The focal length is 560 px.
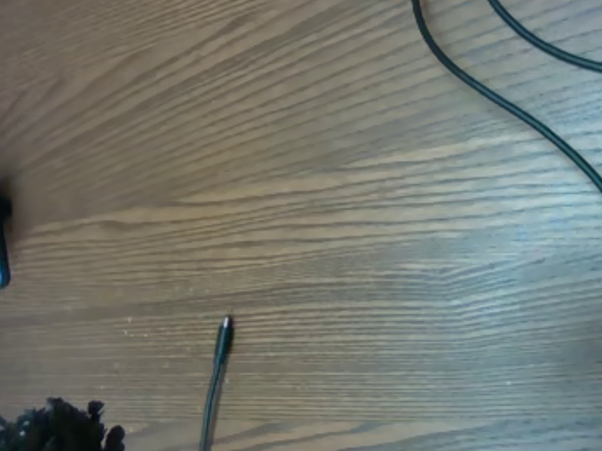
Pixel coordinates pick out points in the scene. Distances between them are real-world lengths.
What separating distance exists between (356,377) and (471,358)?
0.249 ft

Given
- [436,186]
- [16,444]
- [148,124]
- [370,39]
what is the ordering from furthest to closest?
[148,124], [370,39], [436,186], [16,444]

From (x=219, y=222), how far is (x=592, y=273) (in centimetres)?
24.9

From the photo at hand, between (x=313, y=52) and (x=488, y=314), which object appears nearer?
(x=488, y=314)

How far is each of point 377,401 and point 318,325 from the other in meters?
0.062

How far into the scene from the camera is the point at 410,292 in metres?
0.339

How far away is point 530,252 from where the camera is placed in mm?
304

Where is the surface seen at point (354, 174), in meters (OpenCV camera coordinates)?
(0.035, -0.033, 0.359)

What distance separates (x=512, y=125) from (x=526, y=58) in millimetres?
39

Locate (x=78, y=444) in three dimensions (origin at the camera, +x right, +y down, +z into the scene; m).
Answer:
(-0.035, 0.035, 0.094)

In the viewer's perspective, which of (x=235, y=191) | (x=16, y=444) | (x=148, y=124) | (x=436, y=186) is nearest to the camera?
(x=16, y=444)

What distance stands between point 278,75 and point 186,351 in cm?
20.9

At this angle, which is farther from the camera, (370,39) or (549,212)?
(370,39)

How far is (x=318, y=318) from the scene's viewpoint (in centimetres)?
37.1

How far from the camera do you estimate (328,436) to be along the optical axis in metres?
0.365

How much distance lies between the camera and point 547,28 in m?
0.301

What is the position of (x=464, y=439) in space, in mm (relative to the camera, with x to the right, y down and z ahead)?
(96, 126, 320)

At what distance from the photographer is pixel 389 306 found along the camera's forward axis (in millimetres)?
345

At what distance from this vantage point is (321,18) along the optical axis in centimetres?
37.3

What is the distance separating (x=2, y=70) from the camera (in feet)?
1.752

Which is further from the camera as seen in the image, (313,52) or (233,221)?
(233,221)

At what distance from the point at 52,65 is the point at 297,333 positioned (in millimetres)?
317

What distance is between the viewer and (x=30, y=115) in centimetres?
51.4
